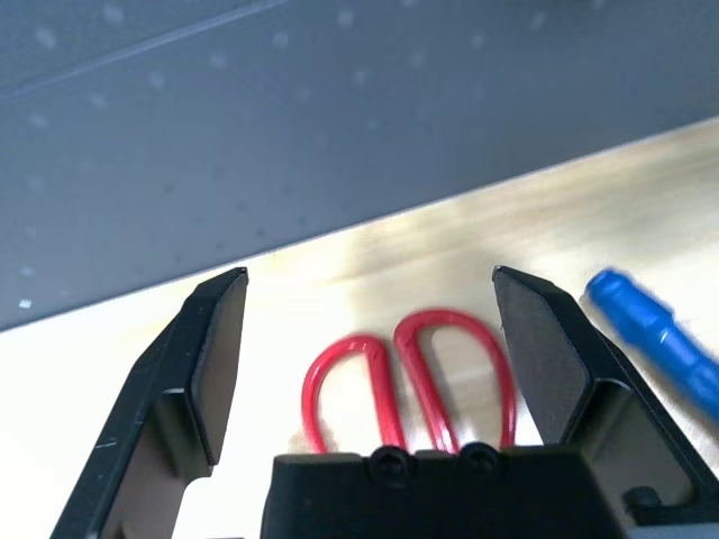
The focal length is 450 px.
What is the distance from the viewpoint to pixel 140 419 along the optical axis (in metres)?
0.073

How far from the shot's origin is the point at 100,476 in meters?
0.064
